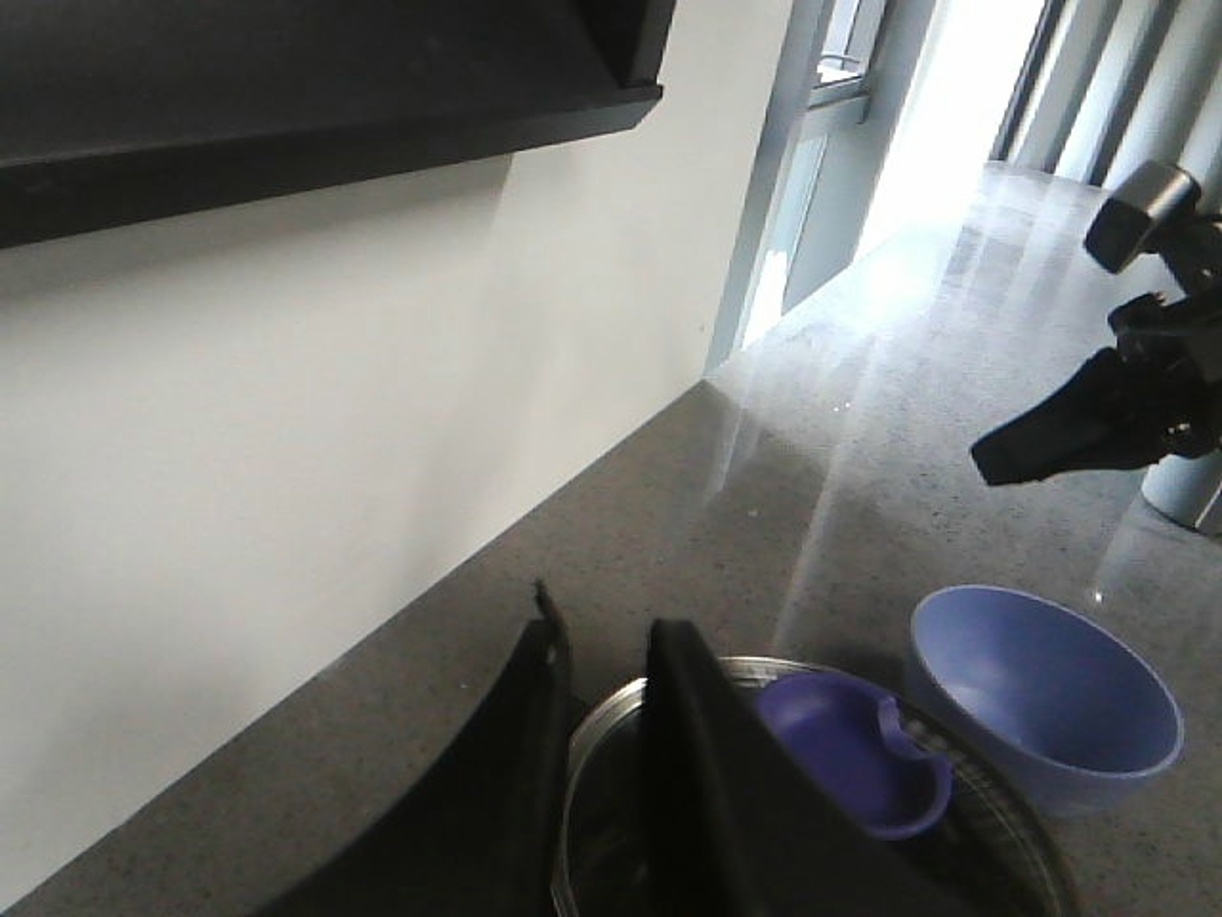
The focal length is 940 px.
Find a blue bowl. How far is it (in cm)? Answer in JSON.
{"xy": [1028, 679], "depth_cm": 59.4}
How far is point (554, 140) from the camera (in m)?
0.40
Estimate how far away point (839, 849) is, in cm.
7.9
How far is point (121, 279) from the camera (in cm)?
31.1
